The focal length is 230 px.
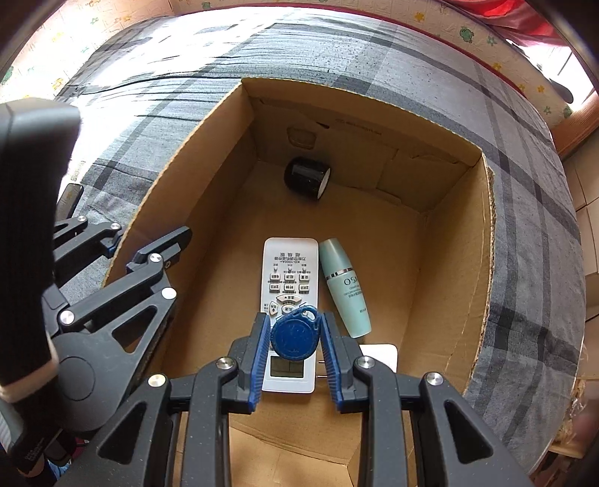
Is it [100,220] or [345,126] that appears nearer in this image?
[345,126]

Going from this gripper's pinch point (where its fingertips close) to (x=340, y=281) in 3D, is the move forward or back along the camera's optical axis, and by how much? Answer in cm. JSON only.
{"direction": "forward", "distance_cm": 5.6}

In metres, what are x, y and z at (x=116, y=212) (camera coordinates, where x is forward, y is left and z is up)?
(0.237, 0.239, 0.064)

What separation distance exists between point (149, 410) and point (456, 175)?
25.0 centimetres

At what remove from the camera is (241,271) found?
0.706 ft

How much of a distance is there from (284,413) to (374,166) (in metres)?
0.246

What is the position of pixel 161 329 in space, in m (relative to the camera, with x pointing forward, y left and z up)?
(0.087, 0.060, -0.031)

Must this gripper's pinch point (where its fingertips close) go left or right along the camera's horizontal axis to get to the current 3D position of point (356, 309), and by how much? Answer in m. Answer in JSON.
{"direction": "right", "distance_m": 0.049}

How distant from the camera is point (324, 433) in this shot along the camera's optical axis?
170 mm

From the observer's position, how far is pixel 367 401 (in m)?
0.063

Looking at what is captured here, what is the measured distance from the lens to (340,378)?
7.2 cm

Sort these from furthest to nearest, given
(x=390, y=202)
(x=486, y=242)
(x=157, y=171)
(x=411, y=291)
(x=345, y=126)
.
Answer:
(x=157, y=171)
(x=390, y=202)
(x=411, y=291)
(x=345, y=126)
(x=486, y=242)

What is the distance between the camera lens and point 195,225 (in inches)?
7.05

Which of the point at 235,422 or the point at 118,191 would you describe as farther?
the point at 118,191

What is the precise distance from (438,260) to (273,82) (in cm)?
20.8

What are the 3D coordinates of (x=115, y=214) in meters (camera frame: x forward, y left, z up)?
(0.236, 0.242, 0.061)

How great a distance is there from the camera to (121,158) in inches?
10.47

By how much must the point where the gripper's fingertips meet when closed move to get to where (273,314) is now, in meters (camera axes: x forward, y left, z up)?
(0.053, 0.019, -0.007)

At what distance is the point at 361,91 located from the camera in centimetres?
28.6

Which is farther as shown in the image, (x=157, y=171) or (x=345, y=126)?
(x=157, y=171)

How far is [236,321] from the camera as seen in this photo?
20.3 cm

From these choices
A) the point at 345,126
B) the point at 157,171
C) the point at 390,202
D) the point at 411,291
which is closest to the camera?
the point at 345,126

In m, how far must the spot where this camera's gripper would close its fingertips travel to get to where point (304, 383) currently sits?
0.079

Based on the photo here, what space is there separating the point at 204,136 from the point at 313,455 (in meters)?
0.290

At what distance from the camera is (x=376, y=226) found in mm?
225

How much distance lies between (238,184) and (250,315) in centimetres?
13.5

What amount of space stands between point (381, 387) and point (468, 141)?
18.2 cm
